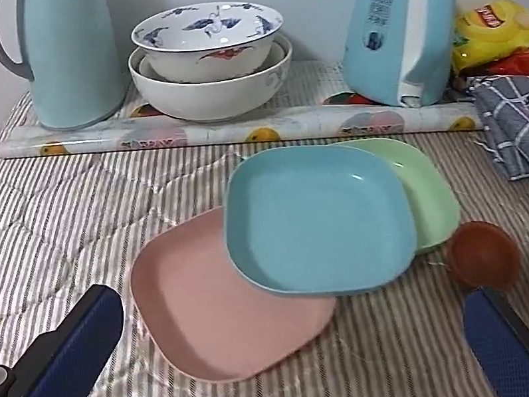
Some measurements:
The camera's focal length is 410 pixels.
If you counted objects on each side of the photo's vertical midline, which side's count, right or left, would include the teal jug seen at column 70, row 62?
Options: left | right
left
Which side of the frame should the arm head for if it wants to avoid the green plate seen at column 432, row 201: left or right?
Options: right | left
left
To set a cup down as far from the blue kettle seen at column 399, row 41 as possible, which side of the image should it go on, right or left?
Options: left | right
left
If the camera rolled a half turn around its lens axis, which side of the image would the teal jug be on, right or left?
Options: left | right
right
